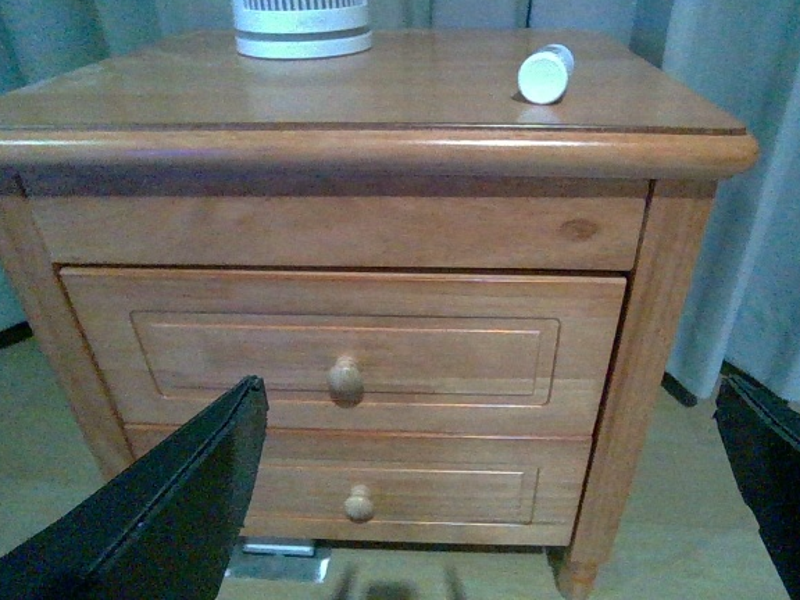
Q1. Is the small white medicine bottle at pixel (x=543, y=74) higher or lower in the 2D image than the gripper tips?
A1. higher

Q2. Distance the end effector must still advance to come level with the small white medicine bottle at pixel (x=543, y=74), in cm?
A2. 27.3 centimeters

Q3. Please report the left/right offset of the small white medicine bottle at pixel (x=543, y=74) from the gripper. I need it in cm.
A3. right: 5.2 centimeters

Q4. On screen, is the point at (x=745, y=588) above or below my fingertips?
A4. below

